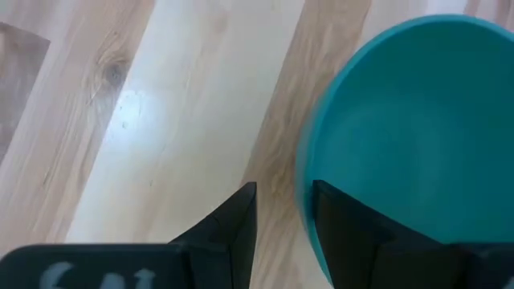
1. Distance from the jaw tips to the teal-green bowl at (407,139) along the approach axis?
~0.067 metres
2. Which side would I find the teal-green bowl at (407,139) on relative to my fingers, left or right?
right
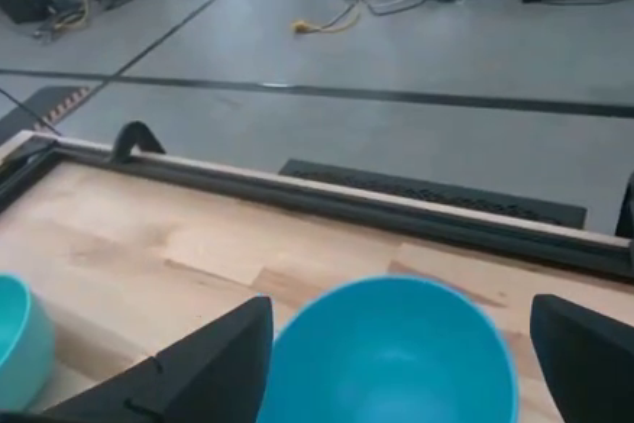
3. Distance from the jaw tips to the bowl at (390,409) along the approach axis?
~0.154 metres
